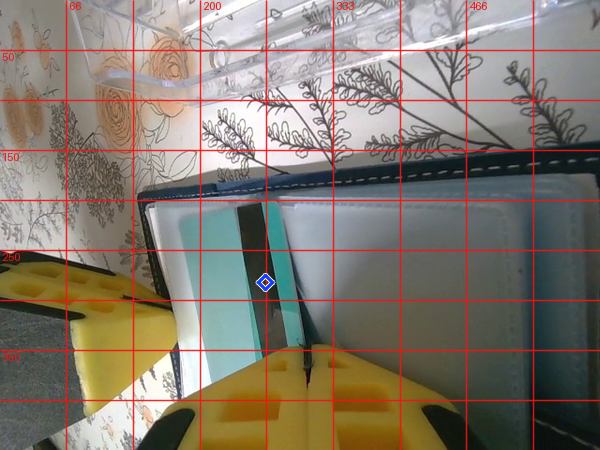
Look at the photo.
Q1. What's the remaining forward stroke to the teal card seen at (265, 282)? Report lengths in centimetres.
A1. It's 1.4 cm.

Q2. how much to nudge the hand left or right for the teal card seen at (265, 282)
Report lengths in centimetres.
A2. Best guess: 1.1 cm left.

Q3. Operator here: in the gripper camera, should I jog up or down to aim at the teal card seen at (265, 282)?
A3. Needs to go up.

